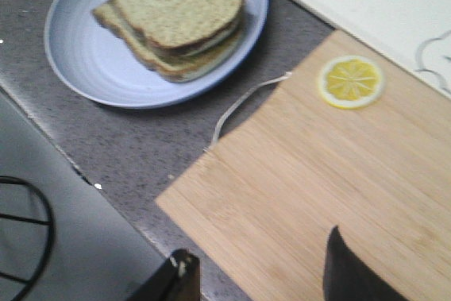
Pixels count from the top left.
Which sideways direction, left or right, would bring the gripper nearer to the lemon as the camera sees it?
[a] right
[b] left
a
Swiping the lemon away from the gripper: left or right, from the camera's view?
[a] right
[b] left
a
